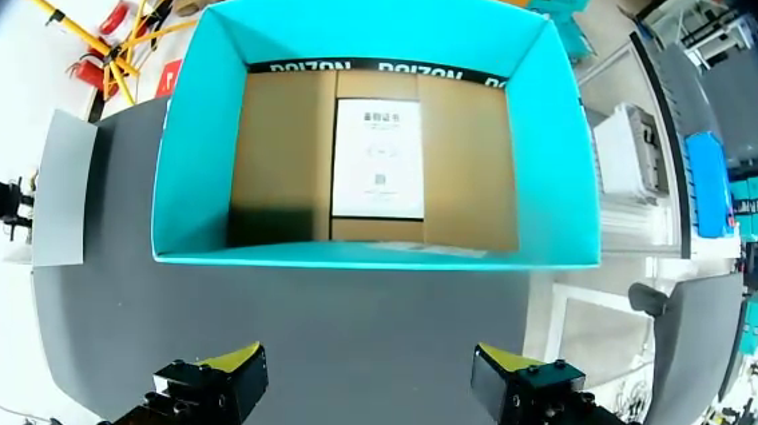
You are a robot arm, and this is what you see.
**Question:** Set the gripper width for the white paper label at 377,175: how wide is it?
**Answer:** 112 mm

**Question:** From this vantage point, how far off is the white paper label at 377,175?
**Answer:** 348 mm

